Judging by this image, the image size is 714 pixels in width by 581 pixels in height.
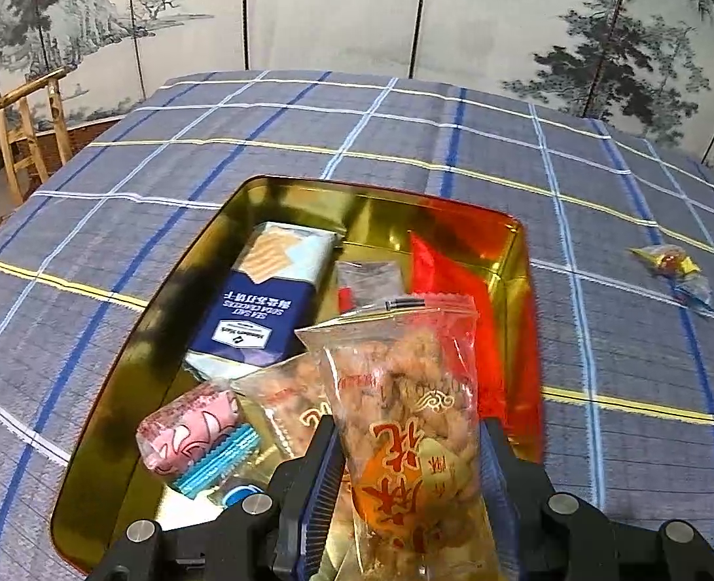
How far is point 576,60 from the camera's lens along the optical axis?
0.821 m

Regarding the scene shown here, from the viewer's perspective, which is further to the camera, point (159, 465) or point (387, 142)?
point (387, 142)

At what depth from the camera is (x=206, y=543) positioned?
6.1cm

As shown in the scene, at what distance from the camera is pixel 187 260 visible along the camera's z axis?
0.643 ft

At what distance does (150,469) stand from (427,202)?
0.662 ft

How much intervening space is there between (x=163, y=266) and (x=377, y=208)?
154mm

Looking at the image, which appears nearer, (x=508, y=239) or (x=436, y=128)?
(x=508, y=239)

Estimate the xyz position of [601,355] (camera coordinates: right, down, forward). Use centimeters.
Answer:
(15.0, 3.8, 21.4)

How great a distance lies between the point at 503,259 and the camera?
0.783 feet

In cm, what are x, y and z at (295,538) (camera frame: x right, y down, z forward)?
(-1.3, 4.7, 6.6)

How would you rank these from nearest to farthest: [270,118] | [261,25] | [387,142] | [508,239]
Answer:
[508,239] < [387,142] < [270,118] < [261,25]

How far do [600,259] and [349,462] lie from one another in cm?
27.1

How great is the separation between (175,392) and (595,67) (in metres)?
1.149

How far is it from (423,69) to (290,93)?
0.648 meters

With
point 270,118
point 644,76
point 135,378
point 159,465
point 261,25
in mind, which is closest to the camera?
point 159,465

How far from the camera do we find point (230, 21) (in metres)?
0.968

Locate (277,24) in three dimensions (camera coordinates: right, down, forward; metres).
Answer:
(-0.252, -0.756, 0.955)

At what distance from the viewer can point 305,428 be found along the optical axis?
158mm

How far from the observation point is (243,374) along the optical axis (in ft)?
0.611

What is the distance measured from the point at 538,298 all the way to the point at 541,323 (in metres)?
0.022

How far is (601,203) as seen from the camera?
33.8cm

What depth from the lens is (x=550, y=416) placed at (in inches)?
7.39
